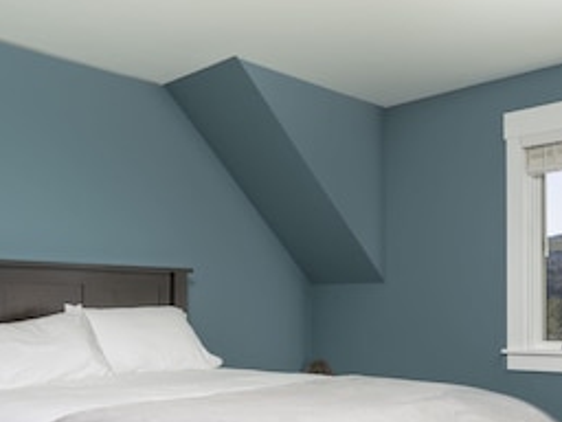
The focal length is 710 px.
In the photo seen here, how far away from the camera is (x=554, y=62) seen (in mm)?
3818

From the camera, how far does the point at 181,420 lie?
1.76 metres

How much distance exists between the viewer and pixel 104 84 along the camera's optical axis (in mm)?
3757

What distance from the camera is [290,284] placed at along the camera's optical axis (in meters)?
4.69

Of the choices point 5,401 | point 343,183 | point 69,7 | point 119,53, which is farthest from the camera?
point 343,183

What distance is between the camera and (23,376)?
2.62 meters

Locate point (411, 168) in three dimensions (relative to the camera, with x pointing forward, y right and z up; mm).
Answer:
(4426, 784, 239)

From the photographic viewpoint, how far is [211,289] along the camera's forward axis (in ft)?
13.6

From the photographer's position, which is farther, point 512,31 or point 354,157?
point 354,157

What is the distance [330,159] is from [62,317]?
1812 millimetres

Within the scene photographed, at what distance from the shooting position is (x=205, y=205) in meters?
4.21

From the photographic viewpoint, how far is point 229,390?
2.56 m

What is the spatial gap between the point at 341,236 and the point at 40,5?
7.05 feet

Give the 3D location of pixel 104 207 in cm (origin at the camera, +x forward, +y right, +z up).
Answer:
(368, -93, 1)

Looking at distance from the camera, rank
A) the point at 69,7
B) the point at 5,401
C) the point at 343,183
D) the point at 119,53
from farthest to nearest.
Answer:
the point at 343,183 > the point at 119,53 > the point at 69,7 > the point at 5,401

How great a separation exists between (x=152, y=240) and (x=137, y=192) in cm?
27

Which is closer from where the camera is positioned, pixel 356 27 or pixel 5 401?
pixel 5 401

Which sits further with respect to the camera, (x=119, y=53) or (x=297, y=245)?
(x=297, y=245)

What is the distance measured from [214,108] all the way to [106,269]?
3.63 ft

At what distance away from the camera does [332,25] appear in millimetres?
3280

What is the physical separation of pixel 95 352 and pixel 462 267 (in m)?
2.18

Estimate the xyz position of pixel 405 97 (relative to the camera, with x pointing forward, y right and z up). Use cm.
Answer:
(440, 73, 65)

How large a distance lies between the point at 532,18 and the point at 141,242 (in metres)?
2.16
